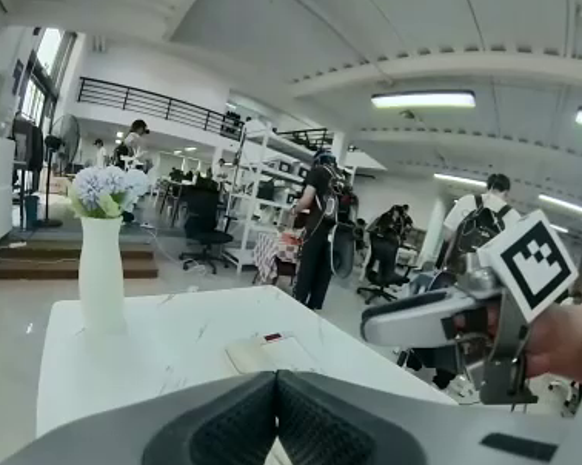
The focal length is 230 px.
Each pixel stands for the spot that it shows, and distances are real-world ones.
The point at (336, 120) and the point at (398, 159) sit about 1.97 metres from each other.
The point at (336, 120) has a depth from the camera of 4.30 metres.
The point at (307, 365) is at a depth of 0.38 metres.
Between the point at (110, 257) and the point at (307, 365), the distance is 0.43 metres.
The point at (110, 257) lies at roughly 0.37 metres from the camera.
Taking depth into account, the point at (185, 282) and the point at (276, 59) are 3.08 metres apart.
Measured from the camera, the point at (276, 59) is 2.81 metres away.
The distance from the camera to the point at (398, 159) is 5.28 metres.
